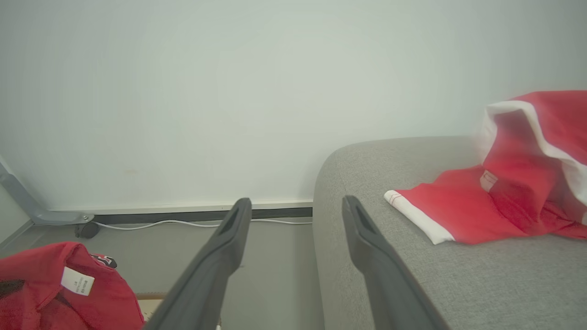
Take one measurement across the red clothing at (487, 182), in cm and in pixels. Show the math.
True size ≈ 12.5 cm
Edges: (485, 118), (490, 240)
Apparent size = √((490 − 485)² + (240 − 118)²) = 122 px
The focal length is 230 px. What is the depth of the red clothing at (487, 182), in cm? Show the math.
Depth = focal length × true size / apparent size = 230 × 12.5 / 122 = 23.6 cm
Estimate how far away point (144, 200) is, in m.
0.780
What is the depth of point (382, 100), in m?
0.602
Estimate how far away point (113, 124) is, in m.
0.625
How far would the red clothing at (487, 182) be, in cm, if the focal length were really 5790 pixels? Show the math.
Depth = focal length × true size / apparent size = 5790 × 12.5 / 122 = 593.2 cm
